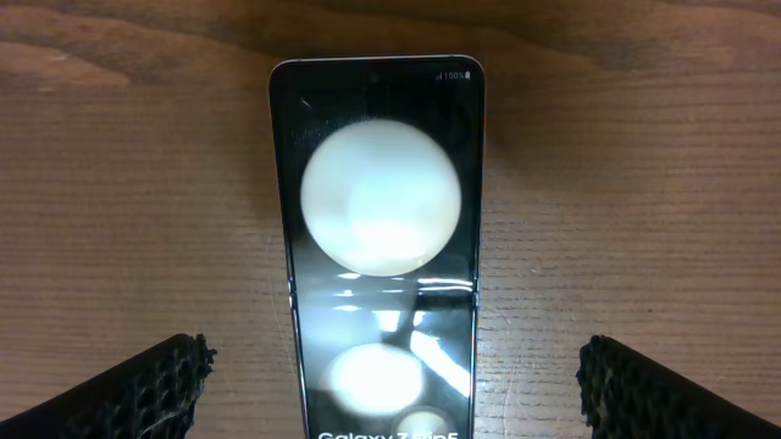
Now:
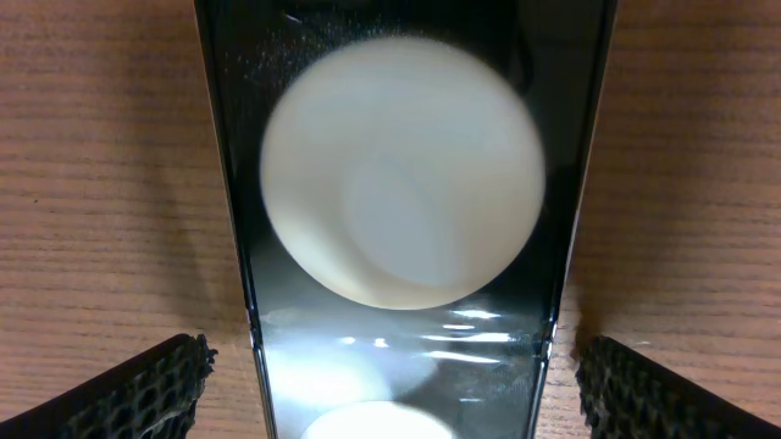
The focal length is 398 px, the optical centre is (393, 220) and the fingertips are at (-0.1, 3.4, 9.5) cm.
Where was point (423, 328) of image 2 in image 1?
[398, 287]
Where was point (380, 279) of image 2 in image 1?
[370, 257]
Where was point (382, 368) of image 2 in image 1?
[374, 318]
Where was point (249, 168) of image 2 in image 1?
[294, 191]
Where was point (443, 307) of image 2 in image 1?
[409, 273]
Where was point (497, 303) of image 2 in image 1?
[441, 269]
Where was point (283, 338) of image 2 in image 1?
[312, 297]
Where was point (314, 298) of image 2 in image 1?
[331, 270]
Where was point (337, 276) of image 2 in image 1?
[345, 255]
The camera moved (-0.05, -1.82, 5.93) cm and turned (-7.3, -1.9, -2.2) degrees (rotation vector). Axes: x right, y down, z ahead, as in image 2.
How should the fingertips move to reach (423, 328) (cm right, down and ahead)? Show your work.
Same point in image 1: (398, 287)
Lens distortion: small
Without the rotation = (398, 287) rotated by (7.3, 1.9, 2.2) degrees = (409, 236)
Parallax in y = 236 - 328 = -92 px
Pixels from centre = 236 - 220 = 16 px
Depth = (focal length × move down - pixels from centre × move ahead) / parallax = (398 × (-1.82) - 16 × 5.93) / (-92) = (-724.36 - 94.88) / (-92) = -819.24 / (-92) = 8.9 cm
Right of the camera = (x - centre x) × depth / focal length = (423 - 393) × 8.9 / 398 = 0.7 cm
Down from the camera = (y - centre y) × depth / focal length = (328 - 220) × 8.9 / 398 = 2.4 cm
From the fingertips = (right, down, depth) - fingertips = (0.7, 2.4, 8.9) - (-0.1, 3.4, 9.5) = (0.8, -1.0, -0.6) cm
If I closed now, would that point be between the fingertips? maybe
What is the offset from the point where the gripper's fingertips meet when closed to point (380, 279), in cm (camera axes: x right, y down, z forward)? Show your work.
Same point in image 1: (370, 257)
Lens distortion: small
Without the rotation = (370, 257) rotated by (7.3, 1.9, 2.2) degrees = (383, 206)
Parallax in y = 206 - 279 = -73 px
Pixels from centre = 206 - 220 = -14 px
Depth = (focal length × move down - pixels from centre × move ahead) / parallax = (398 × (-1.82) - (-14) × 5.93) / (-73) = (-724.36 - (-83.02)) / (-73) = -641.34 / (-73) = 8.8 cm
Right of the camera = (x - centre x) × depth / focal length = (380 - 393) × 8.8 / 398 = -0.3 cm
Down from the camera = (y - centre y) × depth / focal length = (279 - 220) × 8.8 / 398 = 1.3 cm
From the fingertips = (right, down, depth) - fingertips = (-0.3, 1.3, 8.8) - (-0.1, 3.4, 9.5) = (-0.2, -2.1, -0.7) cm
If I closed now, would that point be between the fingertips? no
